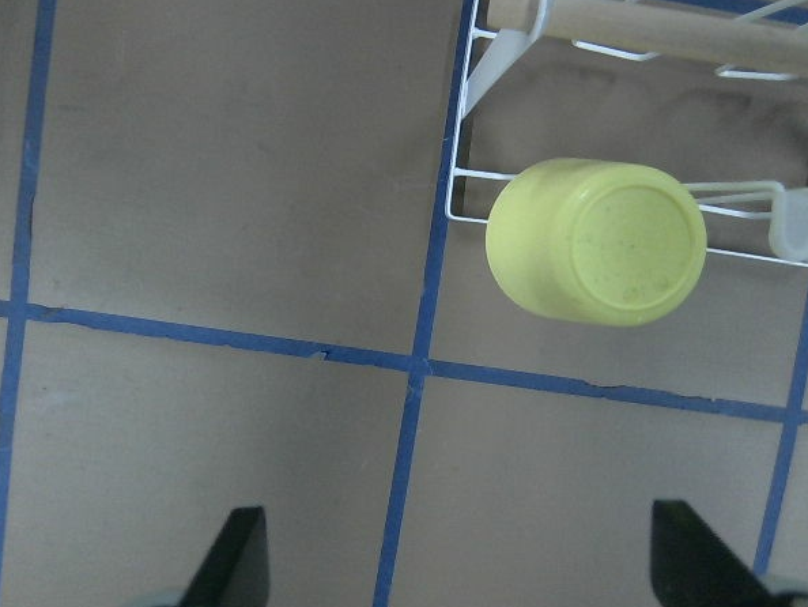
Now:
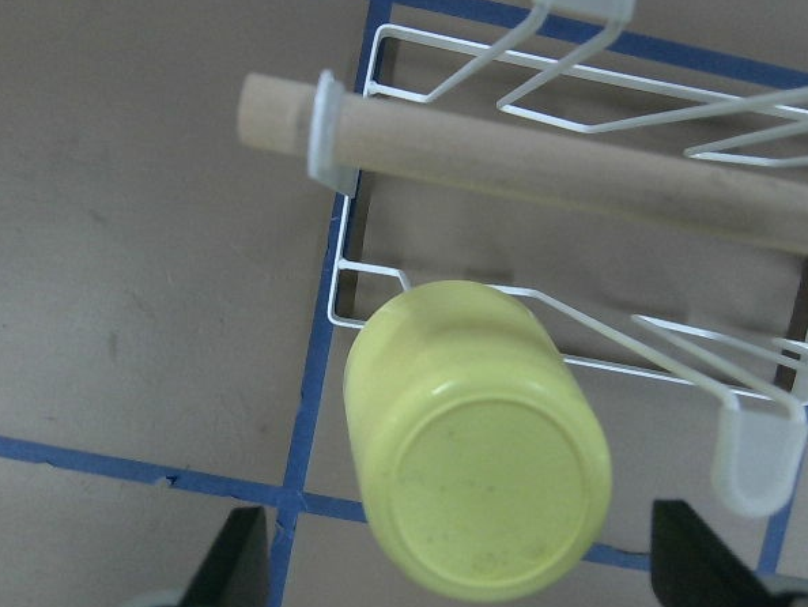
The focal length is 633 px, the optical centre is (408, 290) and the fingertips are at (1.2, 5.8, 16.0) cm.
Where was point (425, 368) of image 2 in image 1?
[584, 175]
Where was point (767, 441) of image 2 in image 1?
[804, 212]
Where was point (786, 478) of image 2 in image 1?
out of view
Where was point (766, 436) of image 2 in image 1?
[802, 208]
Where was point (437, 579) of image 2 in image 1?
[602, 305]
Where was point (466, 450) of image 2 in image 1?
[617, 221]
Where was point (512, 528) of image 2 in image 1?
[646, 271]
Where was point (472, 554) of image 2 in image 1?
[623, 289]
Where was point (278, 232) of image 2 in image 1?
[403, 151]
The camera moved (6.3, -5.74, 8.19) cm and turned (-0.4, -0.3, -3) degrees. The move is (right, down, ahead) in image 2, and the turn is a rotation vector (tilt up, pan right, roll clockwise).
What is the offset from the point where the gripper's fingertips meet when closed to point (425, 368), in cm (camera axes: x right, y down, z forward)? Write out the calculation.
Match in image 1: (584, 175)
Lens distortion: small
Corrected for the turn = (584, 175) rotated by (0.4, 0.3, 3) degrees = (594, 180)
Parallax in y = 180 - 368 = -188 px
Pixels from centre = 180 - 290 = -110 px
Depth = (focal length * move down - pixels from centre * move ahead) / parallax = (633 * (-5.74) - (-110) * 8.19) / (-188) = (-3633.42 - (-900.9)) / (-188) = -2732.52 / (-188) = 14.5 cm
Right of the camera = (x - centre x) * depth / focal length = (425 - 408) * 14.5 / 633 = 0.4 cm
Down from the camera = (y - centre y) * depth / focal length = (368 - 290) * 14.5 / 633 = 1.8 cm
Offset = (right, down, depth) - fingertips = (0.4, 1.8, 14.5) - (1.2, 5.8, 16.0) = (-0.8, -4.0, -1.5) cm
If I closed now, would that point be between the fingertips? no
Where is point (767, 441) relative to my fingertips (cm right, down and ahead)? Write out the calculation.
Match in image 1: (804, 212)
Lens distortion: small
Corrected for the turn = (804, 212) rotated by (0.4, 0.3, 3) degrees = (813, 228)
Parallax in y = 228 - 441 = -213 px
Pixels from centre = 228 - 290 = -62 px
Depth = (focal length * move down - pixels from centre * move ahead) / parallax = (633 * (-5.74) - (-62) * 8.19) / (-213) = (-3633.42 - (-507.78)) / (-213) = -3125.64 / (-213) = 14.7 cm
Right of the camera = (x - centre x) * depth / focal length = (767 - 408) * 14.7 / 633 = 8.3 cm
Down from the camera = (y - centre y) * depth / focal length = (441 - 290) * 14.7 / 633 = 3.5 cm
Offset = (right, down, depth) - fingertips = (8.3, 3.5, 14.7) - (1.2, 5.8, 16.0) = (7.1, -2.3, -1.3) cm
If I closed now, would that point be between the fingertips? no
